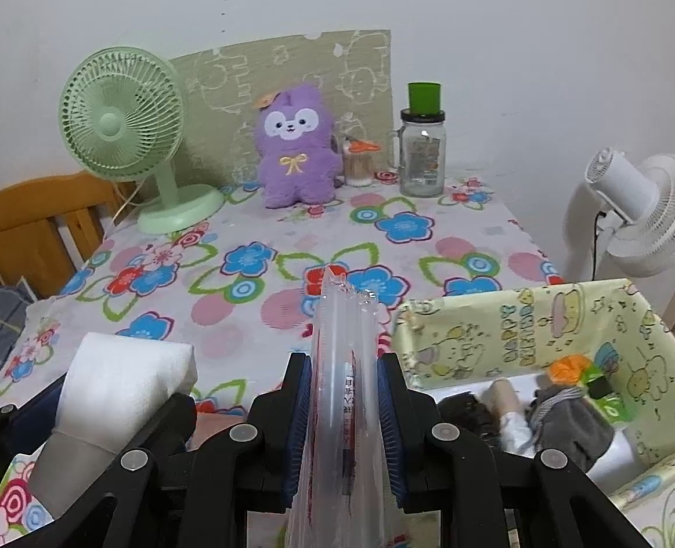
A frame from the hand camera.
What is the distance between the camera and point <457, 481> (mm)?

~61 mm

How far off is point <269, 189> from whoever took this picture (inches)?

~22 in

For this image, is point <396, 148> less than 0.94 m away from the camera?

yes

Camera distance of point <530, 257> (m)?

~0.41 m

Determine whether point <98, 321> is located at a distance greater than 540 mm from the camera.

no

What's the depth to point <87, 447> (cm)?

~10 cm

